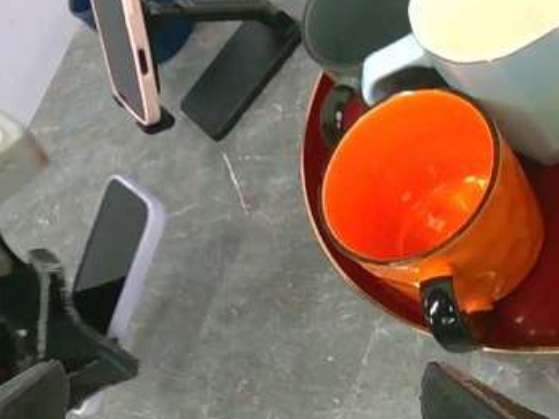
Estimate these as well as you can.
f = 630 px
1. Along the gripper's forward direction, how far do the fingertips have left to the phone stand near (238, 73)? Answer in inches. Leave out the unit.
15.3
